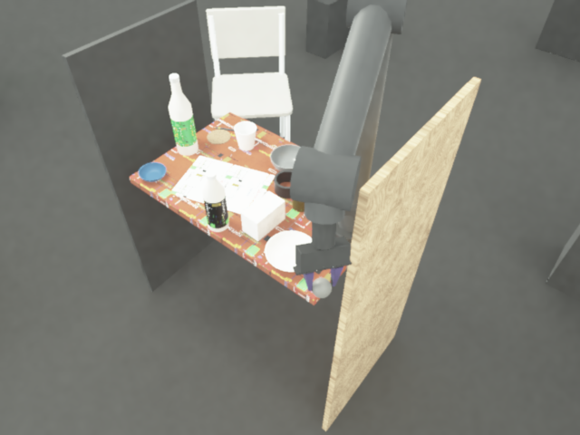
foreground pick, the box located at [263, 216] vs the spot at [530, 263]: The box located at [263, 216].
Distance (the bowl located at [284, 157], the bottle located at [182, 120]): 0.38 meters.
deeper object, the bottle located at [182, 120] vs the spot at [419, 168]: The bottle located at [182, 120].
